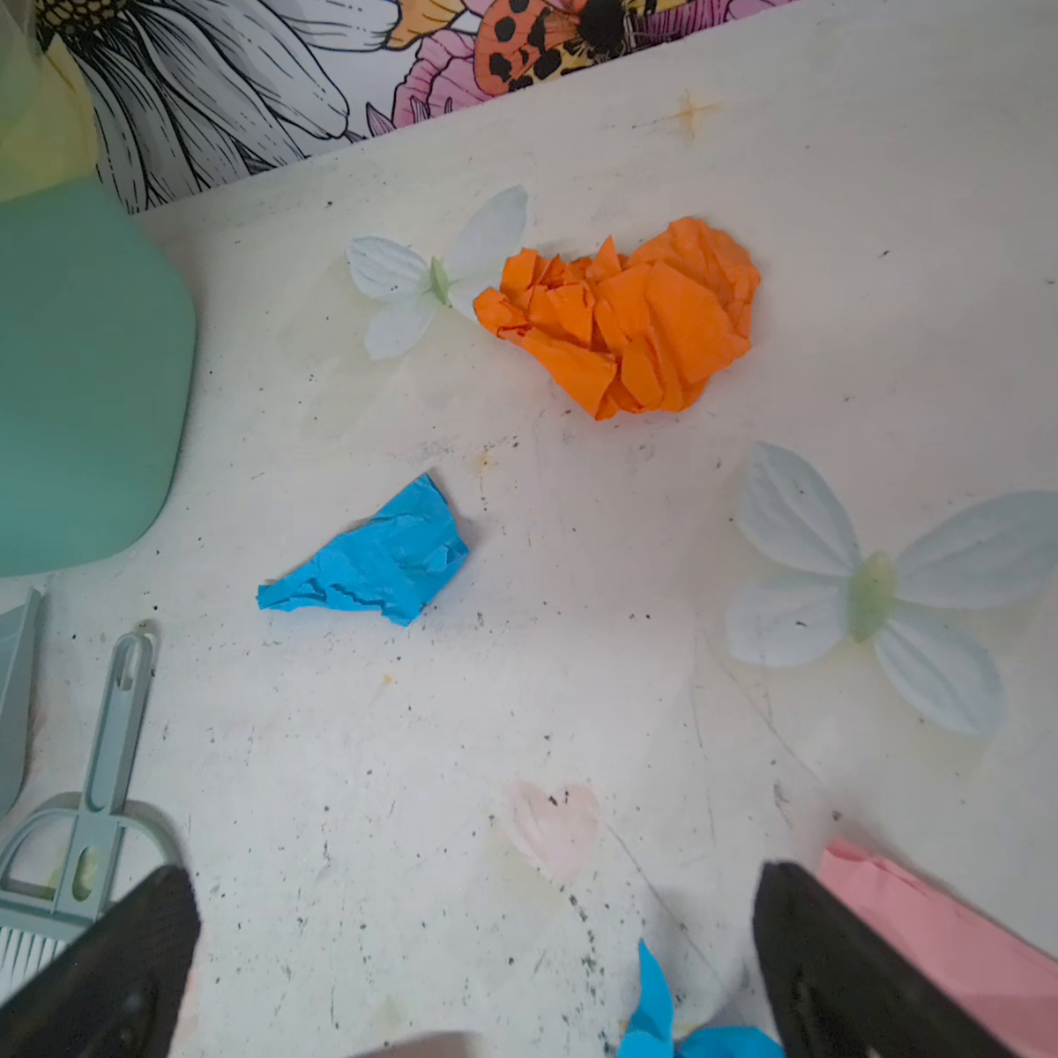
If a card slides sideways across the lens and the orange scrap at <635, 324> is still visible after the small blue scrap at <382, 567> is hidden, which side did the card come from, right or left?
Left
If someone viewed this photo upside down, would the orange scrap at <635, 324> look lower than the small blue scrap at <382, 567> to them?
Yes
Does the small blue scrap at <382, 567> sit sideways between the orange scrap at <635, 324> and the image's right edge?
No
